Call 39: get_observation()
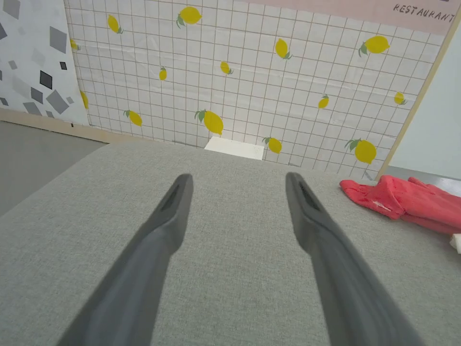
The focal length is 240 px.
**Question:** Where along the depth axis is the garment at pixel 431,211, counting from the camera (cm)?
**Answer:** 28.3 centimetres

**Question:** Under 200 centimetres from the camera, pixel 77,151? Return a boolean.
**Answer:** true

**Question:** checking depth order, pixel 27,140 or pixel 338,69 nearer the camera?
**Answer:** pixel 338,69

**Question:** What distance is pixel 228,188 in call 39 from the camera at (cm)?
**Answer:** 33.7 centimetres

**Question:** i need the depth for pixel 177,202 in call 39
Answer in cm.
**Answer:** 9.0 centimetres

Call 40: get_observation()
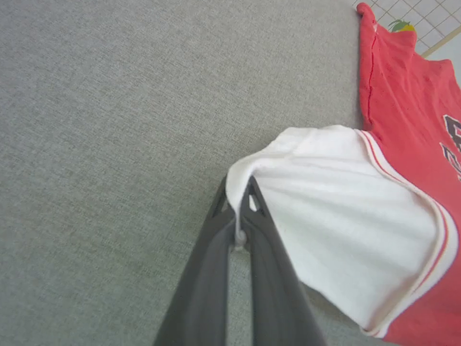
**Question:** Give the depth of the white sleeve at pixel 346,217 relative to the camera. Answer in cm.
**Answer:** 14.6 centimetres

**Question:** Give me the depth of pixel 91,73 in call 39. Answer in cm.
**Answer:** 90.2 centimetres

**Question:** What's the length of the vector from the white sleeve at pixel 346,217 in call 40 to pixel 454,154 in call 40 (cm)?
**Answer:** 20.4 centimetres

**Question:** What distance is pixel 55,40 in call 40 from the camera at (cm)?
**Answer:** 14.5 centimetres

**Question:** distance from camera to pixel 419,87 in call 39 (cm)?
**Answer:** 72.3 centimetres

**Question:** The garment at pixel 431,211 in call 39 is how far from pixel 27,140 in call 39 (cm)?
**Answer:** 142.8 centimetres

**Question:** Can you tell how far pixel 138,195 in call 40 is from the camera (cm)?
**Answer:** 13.8 centimetres

